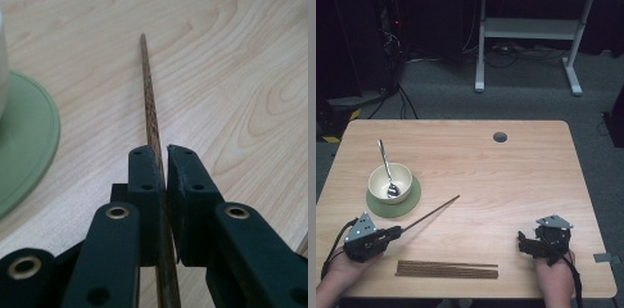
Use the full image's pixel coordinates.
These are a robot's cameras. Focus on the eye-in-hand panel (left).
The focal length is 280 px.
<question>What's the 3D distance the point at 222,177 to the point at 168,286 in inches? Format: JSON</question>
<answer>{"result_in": 3.9}</answer>
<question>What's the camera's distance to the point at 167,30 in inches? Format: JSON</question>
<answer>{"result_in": 11.1}</answer>
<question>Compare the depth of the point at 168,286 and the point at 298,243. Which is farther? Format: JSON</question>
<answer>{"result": "point at 298,243"}</answer>
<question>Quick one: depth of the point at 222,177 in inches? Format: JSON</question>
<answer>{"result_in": 6.6}</answer>
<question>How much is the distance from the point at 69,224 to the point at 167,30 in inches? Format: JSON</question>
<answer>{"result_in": 8.7}</answer>
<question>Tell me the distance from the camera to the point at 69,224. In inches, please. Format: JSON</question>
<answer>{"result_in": 5.5}</answer>
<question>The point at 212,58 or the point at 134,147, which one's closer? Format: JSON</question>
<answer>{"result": "point at 134,147"}</answer>
